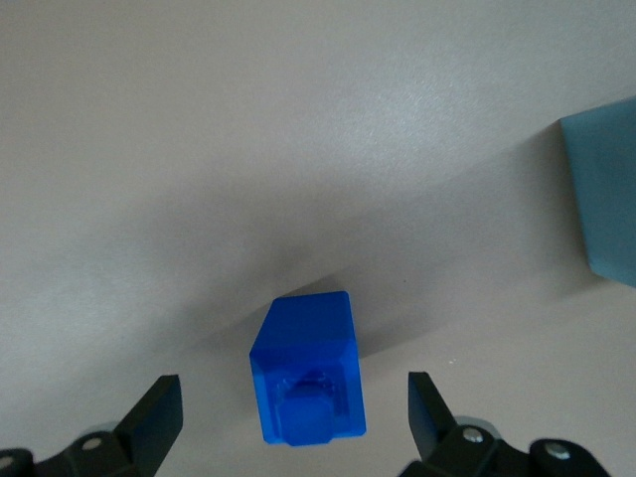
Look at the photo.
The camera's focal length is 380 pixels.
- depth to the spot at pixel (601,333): 226 mm
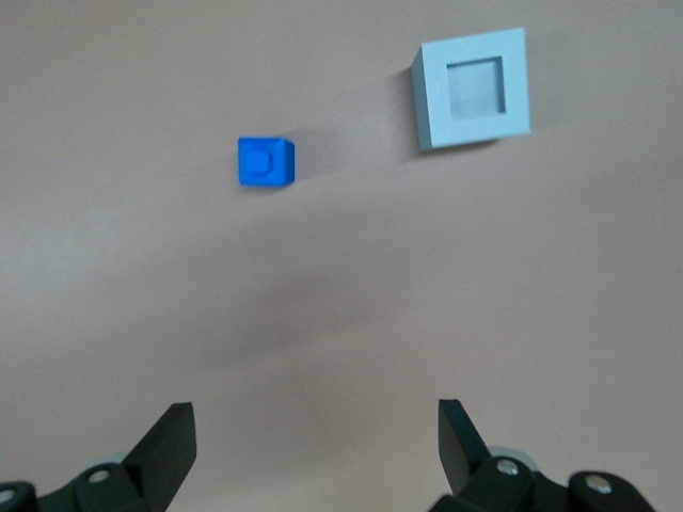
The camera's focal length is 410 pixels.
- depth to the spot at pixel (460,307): 494 mm
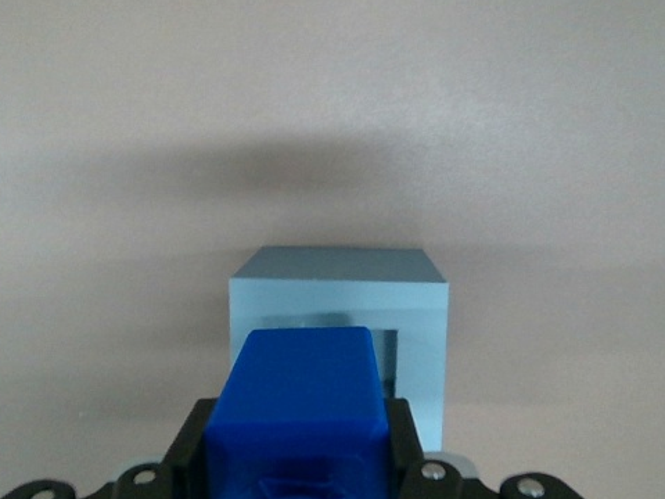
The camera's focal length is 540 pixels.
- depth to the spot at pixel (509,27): 277 mm
